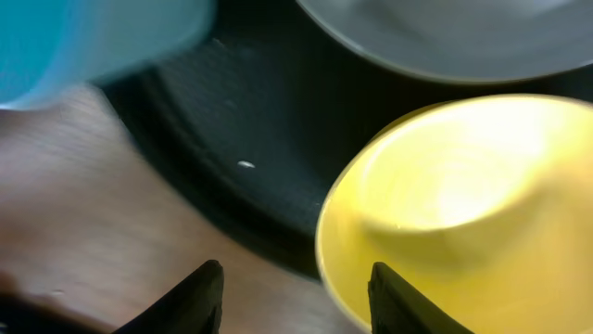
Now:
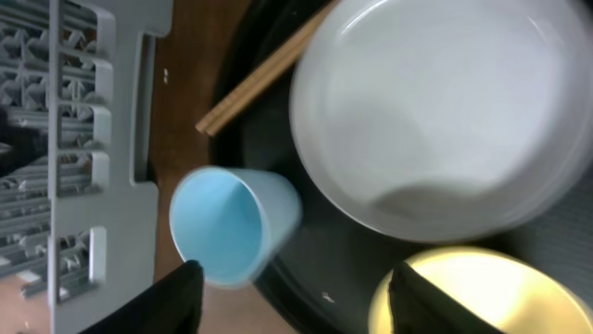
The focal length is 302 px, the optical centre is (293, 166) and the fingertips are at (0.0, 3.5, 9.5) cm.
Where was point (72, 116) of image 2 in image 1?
out of view
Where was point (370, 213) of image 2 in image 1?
[347, 19]
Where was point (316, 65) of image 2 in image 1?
out of view
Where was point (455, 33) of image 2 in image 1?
out of view
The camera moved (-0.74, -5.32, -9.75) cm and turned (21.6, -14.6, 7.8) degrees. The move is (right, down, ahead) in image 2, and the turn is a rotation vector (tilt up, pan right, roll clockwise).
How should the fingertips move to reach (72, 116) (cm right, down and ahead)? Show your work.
Match in image 1: out of view, so can't triangulate
Depth: about 24.6 cm
Right of the camera: about -18.3 cm
Down from the camera: about -4.1 cm
From the fingertips = (right, down, depth) - fingertips = (-18.3, -4.1, 24.6) - (0.0, 3.5, 9.5) = (-18.3, -7.6, 15.1) cm
Between the fingers? no
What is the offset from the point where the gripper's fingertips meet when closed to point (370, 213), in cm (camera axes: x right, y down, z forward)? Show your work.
Match in image 1: (347, 19)
Lens distortion: small
Corrected for the turn = (347, 19) rotated by (-21.6, 14.6, -7.8) degrees = (409, 127)
Parallax in y = 127 - 213 = -86 px
Pixels from centre = 127 - 166 = -39 px
Depth = (focal length * move down - pixels from centre * move ahead) / parallax = (302 * (-5.32) - (-39) * (-9.75)) / (-86) = (-1606.64 - 380.25) / (-86) = -1986.89 / (-86) = 23.1 cm
Right of the camera = (x - centre x) * depth / focal length = (370 - 293) * 23.1 / 302 = 5.9 cm
Down from the camera = (y - centre y) * depth / focal length = (213 - 166) * 23.1 / 302 = 3.6 cm
From the fingertips = (right, down, depth) - fingertips = (5.9, 3.6, 23.1) - (0.0, 3.5, 9.5) = (5.9, 0.1, 13.6) cm
Between the fingers? no
